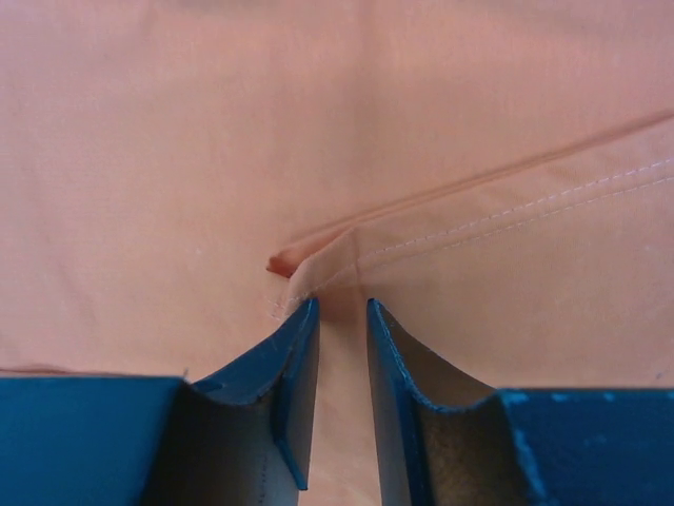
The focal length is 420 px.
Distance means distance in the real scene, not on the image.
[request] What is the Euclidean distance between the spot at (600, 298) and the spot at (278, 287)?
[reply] about 122mm
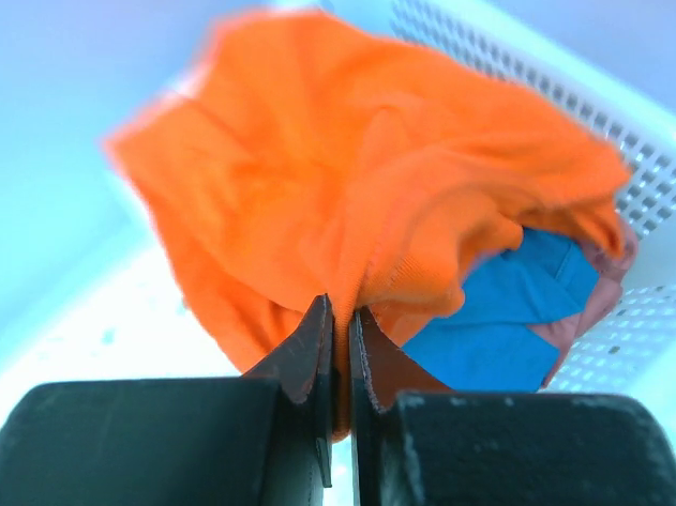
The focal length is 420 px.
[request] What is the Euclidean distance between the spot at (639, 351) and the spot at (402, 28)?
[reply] about 311mm
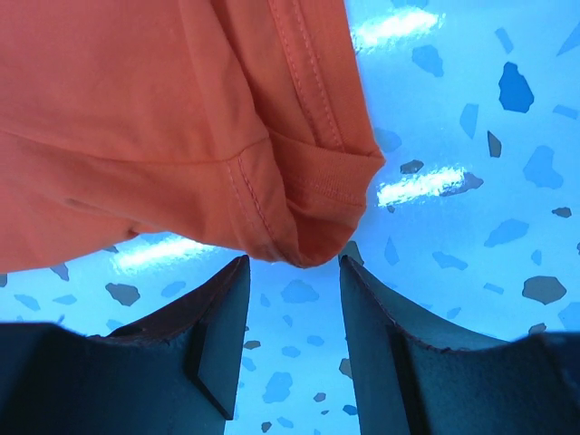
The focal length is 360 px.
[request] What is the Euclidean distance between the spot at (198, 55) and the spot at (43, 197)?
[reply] about 102mm
